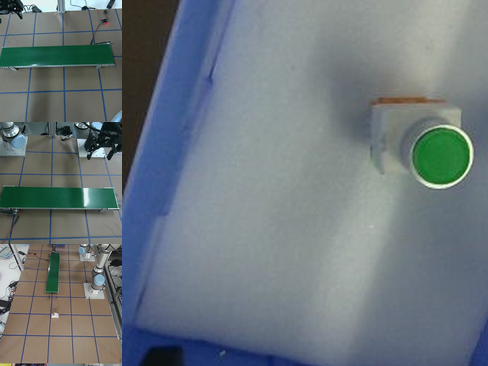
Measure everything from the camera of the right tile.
Prompt: how wide is the small green-capped push button at [430, 148], more than 5 cm? (yes/no)
Response: No.

Prompt: Report the depth value at the small green-capped push button at [430, 148].
Response: 33.0 cm.

